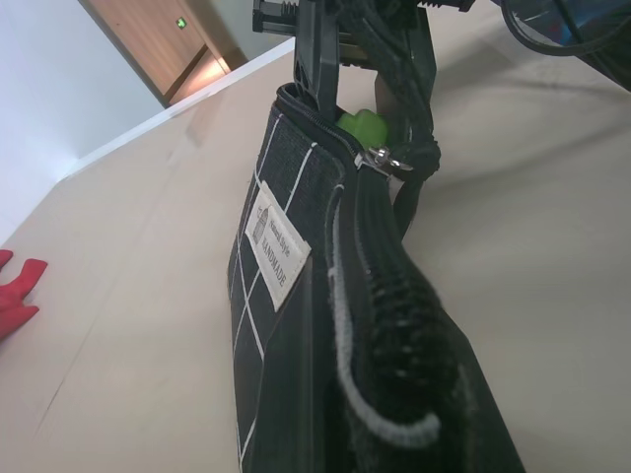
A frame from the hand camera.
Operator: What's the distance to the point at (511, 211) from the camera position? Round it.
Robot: 19 cm, roughly.
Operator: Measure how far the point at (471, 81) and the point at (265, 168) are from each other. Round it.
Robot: Around 20 cm, point to point.
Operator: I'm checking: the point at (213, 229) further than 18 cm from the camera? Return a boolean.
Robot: true
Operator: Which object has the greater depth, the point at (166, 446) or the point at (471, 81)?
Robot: The point at (471, 81) lies farther out.
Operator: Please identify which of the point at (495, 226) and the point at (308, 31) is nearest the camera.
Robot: The point at (308, 31) is nearer the lens.
